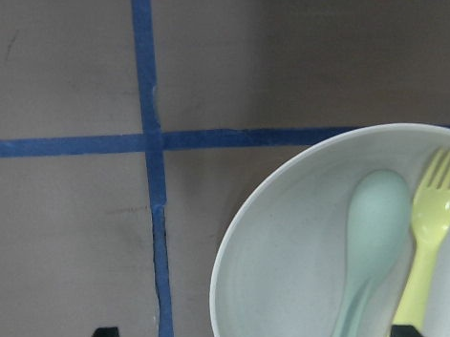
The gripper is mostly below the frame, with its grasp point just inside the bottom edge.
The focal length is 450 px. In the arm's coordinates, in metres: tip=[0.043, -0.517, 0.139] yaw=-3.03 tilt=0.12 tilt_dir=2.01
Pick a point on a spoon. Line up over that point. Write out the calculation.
Spoon: at (380, 203)
Going straight down, the gripper lands at: (238, 238)
Error right in the image: about 0.081 m
Error up in the image: about 0.017 m
Image right, in the arm's axes = (cos(yaw), sin(yaw)) = (cos(-3.03), sin(-3.03)) = (-0.994, -0.111)
Image up, in the arm's axes = (-sin(yaw), cos(yaw)) = (0.111, -0.994)
Move = error right * image right + error up * image up = 0.081 * (-0.994, -0.111) + 0.017 * (0.111, -0.994) = (-0.079, -0.026) m
New position = tip + move = (0.043, -0.517) + (-0.079, -0.026) = (-0.036, -0.543) m
Length of the move = sqrt((-0.079)^2 + (-0.026)^2) = 0.083 m
Lined up to begin with (within 0.02 m)? 0.083 >= 0.02, so no
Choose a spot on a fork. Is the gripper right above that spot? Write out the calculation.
Fork: at (439, 189)
Going straight down, the gripper lands at: (238, 238)
Error right in the image: about 0.113 m
Error up in the image: about 0.026 m
Image right, in the arm's axes = (cos(yaw), sin(yaw)) = (cos(-3.03), sin(-3.03)) = (-0.994, -0.111)
Image up, in the arm's axes = (-sin(yaw), cos(yaw)) = (0.111, -0.994)
Move = error right * image right + error up * image up = 0.113 * (-0.994, -0.111) + 0.026 * (0.111, -0.994) = (-0.109, -0.038) m
New position = tip + move = (0.043, -0.517) + (-0.109, -0.038) = (-0.066, -0.555) m
Length of the move = sqrt((-0.109)^2 + (-0.038)^2) = 0.115 m
Lined up (within 0.02 m)? 0.115 >= 0.02, so no
